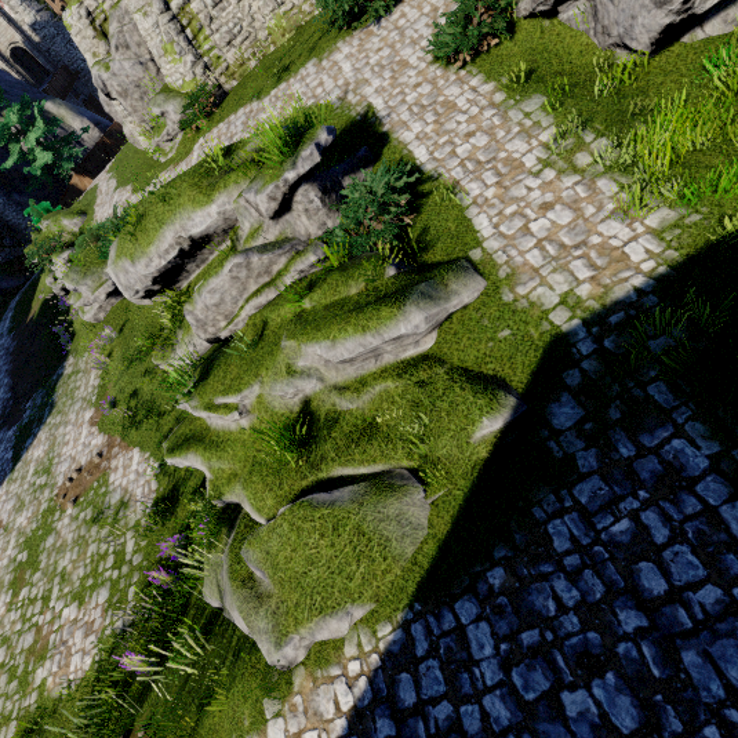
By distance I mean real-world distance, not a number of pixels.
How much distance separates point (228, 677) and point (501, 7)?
13.0 meters

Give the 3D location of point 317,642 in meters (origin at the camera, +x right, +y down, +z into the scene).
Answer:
(-0.63, 3.43, 5.35)

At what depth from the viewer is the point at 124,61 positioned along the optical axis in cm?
1803

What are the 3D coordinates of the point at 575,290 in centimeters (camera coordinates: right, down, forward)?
(286, -107, 604)

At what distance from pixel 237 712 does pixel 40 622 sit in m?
9.50

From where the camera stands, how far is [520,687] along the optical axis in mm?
4039

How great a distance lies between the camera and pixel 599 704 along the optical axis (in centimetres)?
368

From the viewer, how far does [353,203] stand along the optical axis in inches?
333

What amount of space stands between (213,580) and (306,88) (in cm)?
1313

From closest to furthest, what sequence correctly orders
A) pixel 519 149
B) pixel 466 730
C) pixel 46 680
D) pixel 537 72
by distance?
pixel 466 730
pixel 519 149
pixel 537 72
pixel 46 680

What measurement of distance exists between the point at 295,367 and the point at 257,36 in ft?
53.5

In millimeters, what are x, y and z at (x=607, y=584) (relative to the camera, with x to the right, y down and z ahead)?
(2366, 2133, 4139)

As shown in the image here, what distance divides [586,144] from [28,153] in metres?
39.8

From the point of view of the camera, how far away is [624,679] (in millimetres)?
3688

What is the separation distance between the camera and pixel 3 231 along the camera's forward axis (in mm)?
34362

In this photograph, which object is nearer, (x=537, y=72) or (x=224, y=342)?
(x=537, y=72)

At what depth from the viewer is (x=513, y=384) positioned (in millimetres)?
5820

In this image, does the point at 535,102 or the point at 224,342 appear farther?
the point at 224,342

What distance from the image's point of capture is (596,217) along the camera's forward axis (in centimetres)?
644

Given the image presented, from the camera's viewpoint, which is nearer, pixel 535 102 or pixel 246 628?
pixel 246 628

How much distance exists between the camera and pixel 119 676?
9.16 meters

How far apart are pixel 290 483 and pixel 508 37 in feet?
31.9

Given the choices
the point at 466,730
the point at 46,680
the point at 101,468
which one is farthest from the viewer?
the point at 101,468
